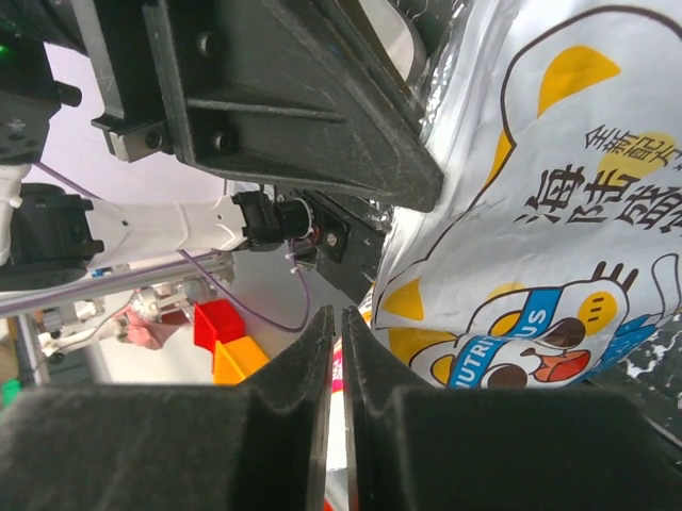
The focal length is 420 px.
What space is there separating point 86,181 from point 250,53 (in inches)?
29.89

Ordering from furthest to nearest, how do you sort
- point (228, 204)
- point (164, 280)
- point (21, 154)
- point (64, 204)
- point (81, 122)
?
point (164, 280) > point (81, 122) > point (228, 204) > point (64, 204) > point (21, 154)

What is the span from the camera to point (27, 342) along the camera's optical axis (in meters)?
0.889

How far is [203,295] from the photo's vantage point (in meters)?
1.047

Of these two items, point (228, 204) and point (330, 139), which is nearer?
point (330, 139)

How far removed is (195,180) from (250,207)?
34.6 centimetres

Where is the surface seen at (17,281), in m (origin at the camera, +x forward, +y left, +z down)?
(0.377, 0.296, 0.020)

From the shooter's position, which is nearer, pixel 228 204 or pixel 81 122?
pixel 228 204

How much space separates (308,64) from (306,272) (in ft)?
2.037

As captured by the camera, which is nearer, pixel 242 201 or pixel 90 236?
pixel 90 236

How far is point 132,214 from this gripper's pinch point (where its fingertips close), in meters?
0.396

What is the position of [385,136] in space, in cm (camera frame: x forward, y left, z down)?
(11.8, -1.2, -3.5)

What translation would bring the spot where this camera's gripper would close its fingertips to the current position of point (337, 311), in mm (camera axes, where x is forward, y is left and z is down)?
(532, 5, 64)

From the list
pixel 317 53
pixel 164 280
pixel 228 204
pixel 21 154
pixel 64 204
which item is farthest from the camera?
pixel 164 280

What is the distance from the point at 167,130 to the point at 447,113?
0.091 metres

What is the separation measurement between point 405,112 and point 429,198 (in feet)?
0.086

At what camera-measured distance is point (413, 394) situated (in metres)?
0.033

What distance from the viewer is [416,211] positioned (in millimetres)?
130

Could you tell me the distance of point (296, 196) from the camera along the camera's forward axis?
696 millimetres

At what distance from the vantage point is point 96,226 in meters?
0.430

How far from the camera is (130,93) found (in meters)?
0.129

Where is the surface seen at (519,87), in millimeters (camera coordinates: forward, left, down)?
(119, -51, -49)

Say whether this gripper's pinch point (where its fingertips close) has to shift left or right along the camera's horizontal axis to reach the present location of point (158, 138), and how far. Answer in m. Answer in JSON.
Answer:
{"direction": "left", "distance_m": 0.060}

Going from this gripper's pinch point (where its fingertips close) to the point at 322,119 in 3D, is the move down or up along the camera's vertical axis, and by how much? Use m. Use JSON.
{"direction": "up", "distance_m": 0.062}

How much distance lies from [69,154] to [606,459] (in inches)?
33.55

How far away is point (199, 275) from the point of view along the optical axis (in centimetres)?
98.8

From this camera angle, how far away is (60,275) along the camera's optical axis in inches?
15.81
